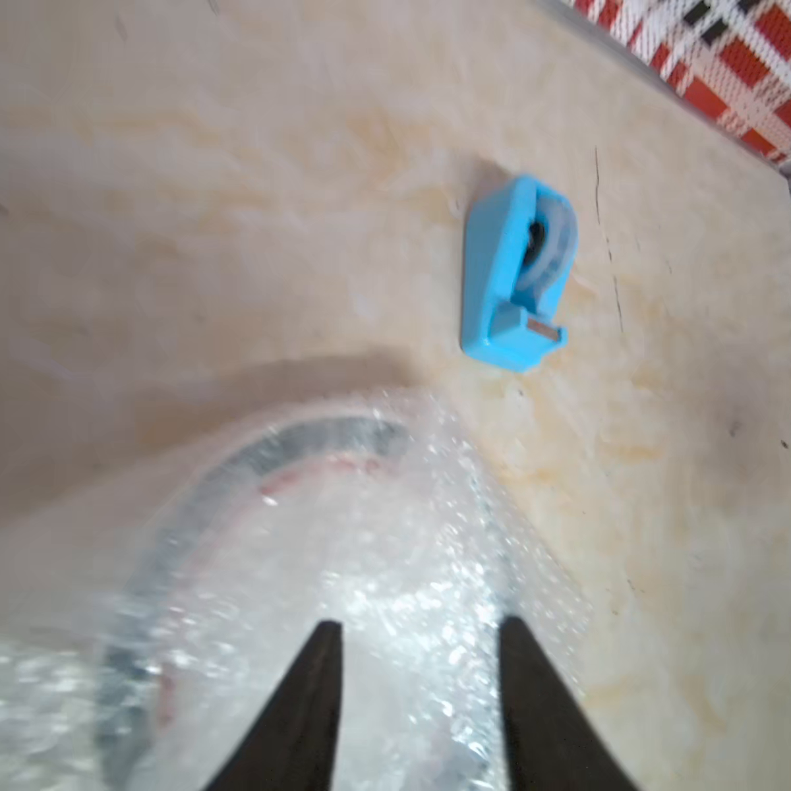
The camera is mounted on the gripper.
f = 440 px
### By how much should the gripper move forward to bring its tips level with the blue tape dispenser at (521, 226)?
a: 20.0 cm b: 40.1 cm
a

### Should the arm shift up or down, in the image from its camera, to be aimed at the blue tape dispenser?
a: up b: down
a

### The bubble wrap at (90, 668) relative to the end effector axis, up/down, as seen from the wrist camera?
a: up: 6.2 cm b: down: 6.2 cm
b

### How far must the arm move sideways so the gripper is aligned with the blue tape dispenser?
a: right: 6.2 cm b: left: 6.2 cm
a

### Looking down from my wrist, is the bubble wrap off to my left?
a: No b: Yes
b

